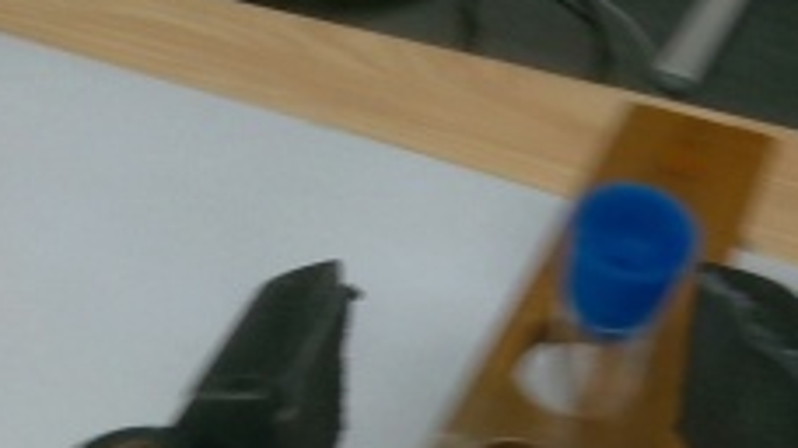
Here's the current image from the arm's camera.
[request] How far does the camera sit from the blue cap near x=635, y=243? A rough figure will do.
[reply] 10 cm.
